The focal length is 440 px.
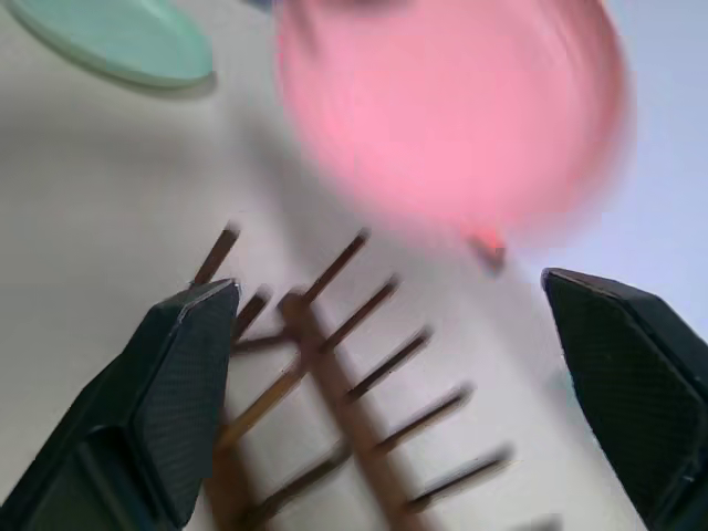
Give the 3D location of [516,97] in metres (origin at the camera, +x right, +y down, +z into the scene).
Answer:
(0.101, -0.100, 0.260)

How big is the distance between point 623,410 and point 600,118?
0.230m

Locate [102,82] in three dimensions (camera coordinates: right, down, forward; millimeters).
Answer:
(-206, -153, 363)

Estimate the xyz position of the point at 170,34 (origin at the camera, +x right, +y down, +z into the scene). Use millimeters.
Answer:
(-188, -244, 459)

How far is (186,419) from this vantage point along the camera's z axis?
7.2 cm

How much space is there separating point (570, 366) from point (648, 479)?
28 millimetres

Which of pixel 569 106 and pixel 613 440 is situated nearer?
pixel 613 440

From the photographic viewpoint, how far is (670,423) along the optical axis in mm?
64

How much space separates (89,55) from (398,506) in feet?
1.372

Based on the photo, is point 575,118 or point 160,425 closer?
point 160,425

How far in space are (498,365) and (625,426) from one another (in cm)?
38.0

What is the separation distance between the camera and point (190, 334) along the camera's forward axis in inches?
2.93

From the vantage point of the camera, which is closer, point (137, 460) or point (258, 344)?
point (137, 460)

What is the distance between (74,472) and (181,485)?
0.76 inches

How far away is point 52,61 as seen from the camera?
34.3 cm

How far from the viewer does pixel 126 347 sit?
0.222ft

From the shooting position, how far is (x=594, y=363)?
0.083 meters

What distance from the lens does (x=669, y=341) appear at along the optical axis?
0.217 ft

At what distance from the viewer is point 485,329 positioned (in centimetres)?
46.3

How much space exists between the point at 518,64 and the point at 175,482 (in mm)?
280

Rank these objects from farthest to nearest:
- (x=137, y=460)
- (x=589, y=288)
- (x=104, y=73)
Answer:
(x=104, y=73)
(x=589, y=288)
(x=137, y=460)

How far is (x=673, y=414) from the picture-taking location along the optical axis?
0.207ft

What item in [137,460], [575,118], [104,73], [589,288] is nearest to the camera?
[137,460]
